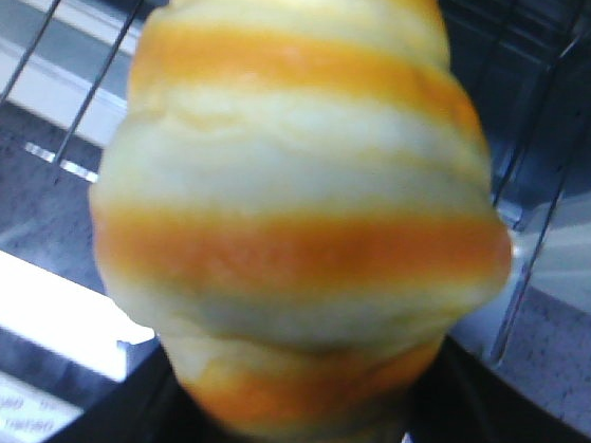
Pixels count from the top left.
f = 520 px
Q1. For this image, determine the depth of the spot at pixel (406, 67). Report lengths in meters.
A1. 0.085

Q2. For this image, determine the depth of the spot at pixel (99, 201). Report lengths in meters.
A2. 0.087

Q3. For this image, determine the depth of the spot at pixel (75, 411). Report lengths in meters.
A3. 0.192

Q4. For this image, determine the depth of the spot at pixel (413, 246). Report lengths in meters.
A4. 0.079

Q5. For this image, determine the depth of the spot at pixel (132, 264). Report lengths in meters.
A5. 0.082

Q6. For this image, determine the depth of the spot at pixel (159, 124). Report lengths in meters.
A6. 0.083

